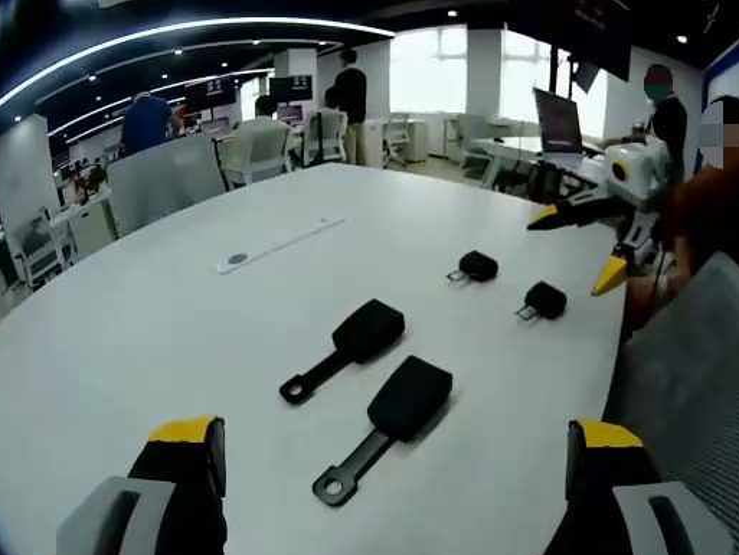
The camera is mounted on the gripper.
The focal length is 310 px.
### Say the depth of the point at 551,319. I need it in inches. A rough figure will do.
14 inches

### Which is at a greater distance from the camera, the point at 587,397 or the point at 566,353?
The point at 566,353

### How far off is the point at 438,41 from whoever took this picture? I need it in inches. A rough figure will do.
154 inches

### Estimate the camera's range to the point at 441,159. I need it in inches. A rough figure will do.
186 inches

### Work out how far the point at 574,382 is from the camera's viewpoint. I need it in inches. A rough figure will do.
10 inches

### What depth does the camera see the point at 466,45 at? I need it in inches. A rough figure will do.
144 inches

